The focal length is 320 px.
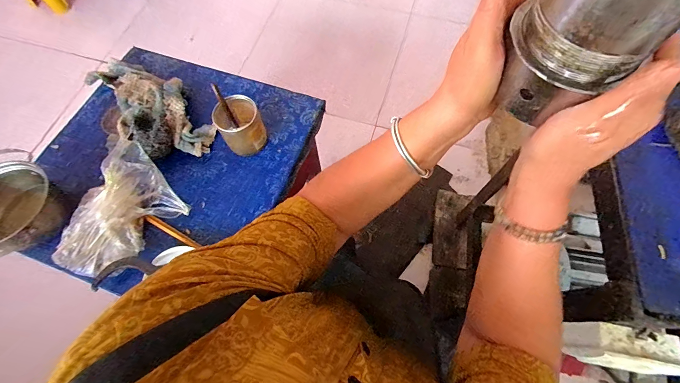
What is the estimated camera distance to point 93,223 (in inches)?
20.57

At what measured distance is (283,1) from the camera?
1.480 m

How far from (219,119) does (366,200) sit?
15.39 inches

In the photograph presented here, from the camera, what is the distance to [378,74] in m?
1.322

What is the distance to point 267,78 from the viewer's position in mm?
1351

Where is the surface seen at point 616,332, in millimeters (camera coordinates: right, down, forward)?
(302, 154, 353)

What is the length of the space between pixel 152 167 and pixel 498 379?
0.585m

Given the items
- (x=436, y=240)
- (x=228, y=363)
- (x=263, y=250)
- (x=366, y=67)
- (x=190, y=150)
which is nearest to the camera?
(x=228, y=363)

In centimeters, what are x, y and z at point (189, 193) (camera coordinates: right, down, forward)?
(-28.9, 0.4, 61.9)

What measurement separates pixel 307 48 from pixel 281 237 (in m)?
1.254

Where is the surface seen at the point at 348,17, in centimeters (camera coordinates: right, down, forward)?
(3.7, -77.2, 143.5)

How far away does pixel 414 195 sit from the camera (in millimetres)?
1061

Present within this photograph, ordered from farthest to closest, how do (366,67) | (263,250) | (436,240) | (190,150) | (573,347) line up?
(366,67)
(436,240)
(190,150)
(573,347)
(263,250)

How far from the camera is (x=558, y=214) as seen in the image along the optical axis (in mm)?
281

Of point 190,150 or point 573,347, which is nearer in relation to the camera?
point 573,347

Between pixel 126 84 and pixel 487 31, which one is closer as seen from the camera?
pixel 487 31

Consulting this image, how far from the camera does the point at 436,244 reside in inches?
38.98

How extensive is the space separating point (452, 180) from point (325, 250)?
0.837 meters

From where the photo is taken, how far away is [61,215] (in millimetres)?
586

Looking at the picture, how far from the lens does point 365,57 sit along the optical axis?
135.5 cm

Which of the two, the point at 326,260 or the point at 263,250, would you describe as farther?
the point at 326,260

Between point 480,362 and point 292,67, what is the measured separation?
129.9 cm

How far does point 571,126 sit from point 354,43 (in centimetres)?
128.7
